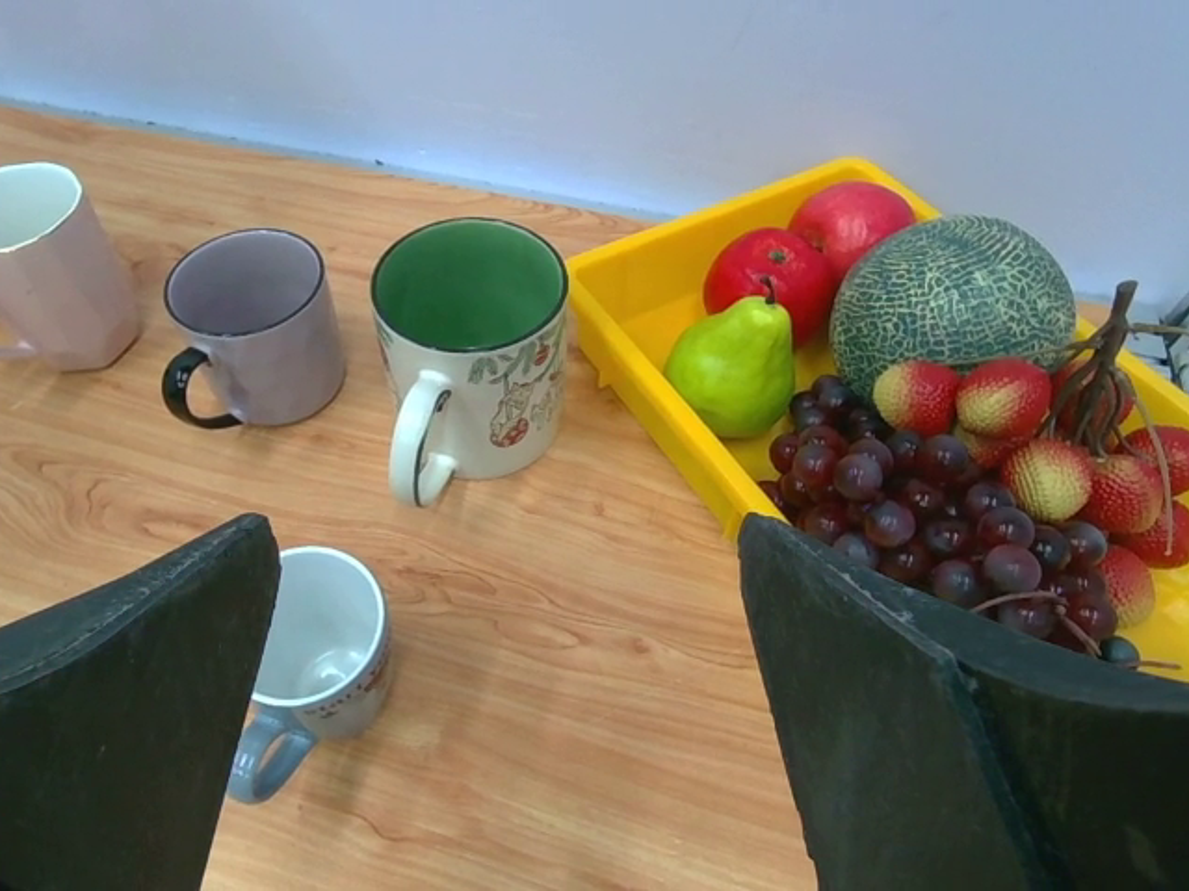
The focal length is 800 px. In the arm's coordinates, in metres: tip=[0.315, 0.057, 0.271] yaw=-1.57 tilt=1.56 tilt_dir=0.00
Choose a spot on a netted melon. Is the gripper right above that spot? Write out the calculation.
Netted melon: pixel (957, 297)
Going straight down, the gripper lands at: (503, 851)
Gap right in the picture ≈ 0.223 m
Gap up in the picture ≈ 0.223 m
Picture right, in the arm's axes = (cos(yaw), sin(yaw)) = (cos(-1.57), sin(-1.57)) = (0.001, -1.000)
Picture up, in the arm's axes = (-sin(yaw), cos(yaw)) = (1.000, 0.001)
Move = gap right × picture right + gap up × picture up = 0.223 × (0.001, -1.000) + 0.223 × (1.000, 0.001) = (0.223, -0.223) m
Goal = tip + move = (0.315, 0.057) + (0.223, -0.223) = (0.538, -0.166) m
Length of the move = √(0.223² + (-0.223)²) = 0.315 m
Lined up (within 0.02 m)? 0.315 ≥ 0.02, so no
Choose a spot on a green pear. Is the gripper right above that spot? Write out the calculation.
Green pear: pixel (732, 357)
Going straight down, the gripper lands at: (503, 851)
Gap right in the picture ≈ 0.121 m
Gap up in the picture ≈ 0.226 m
Picture right, in the arm's axes = (cos(yaw), sin(yaw)) = (cos(-1.57), sin(-1.57)) = (0.001, -1.000)
Picture up, in the arm's axes = (-sin(yaw), cos(yaw)) = (1.000, 0.001)
Move = gap right × picture right + gap up × picture up = 0.121 × (0.001, -1.000) + 0.226 × (1.000, 0.001) = (0.226, -0.121) m
Goal = tip + move = (0.315, 0.057) + (0.226, -0.121) = (0.541, -0.064) m
Length of the move = √(0.226² + (-0.121)²) = 0.256 m
Lined up (within 0.02 m)? 0.256 ≥ 0.02, so no
